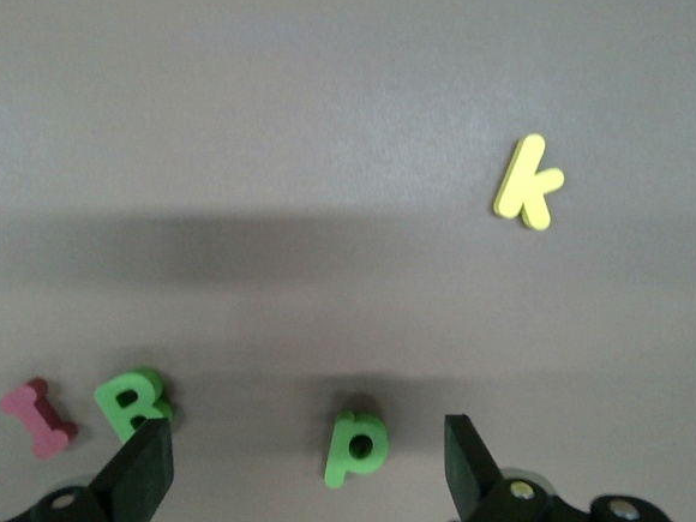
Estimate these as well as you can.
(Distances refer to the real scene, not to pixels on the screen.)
1. Tell me how far it is between the spot at pixel (427,82) and the spot at pixel (310,73). Reply in plain English.
The direct distance between the spot at pixel (427,82) and the spot at pixel (310,73) works out to 4.7 centimetres.
2. How far back from the lens is the spot at pixel (664,109)? Reply in plain English.
The depth of the spot at pixel (664,109) is 18.6 centimetres.
3. Where along the depth axis is the spot at pixel (641,415), counting from the camera? Reply in plain English.
In this image, the depth of the spot at pixel (641,415) is roughly 20.4 centimetres.
4. What's the distance to the spot at pixel (189,213) from the camera position? Reply in plain English.
The distance between the lens and the spot at pixel (189,213) is 18.9 centimetres.
5. Please estimate how far the spot at pixel (641,415) lies from the spot at pixel (189,213). Reply in plain English.
Taking depth into account, the spot at pixel (641,415) and the spot at pixel (189,213) are 21.3 centimetres apart.
6. How much distance separates the camera from the spot at pixel (71,88)? Reply in plain English.
From the viewpoint of this photo, the spot at pixel (71,88) is 18.2 centimetres away.
7. Can you tell how far the spot at pixel (427,82) is from the camera? Reply in plain English.
Seen from the camera, the spot at pixel (427,82) lies at a depth of 18.4 centimetres.
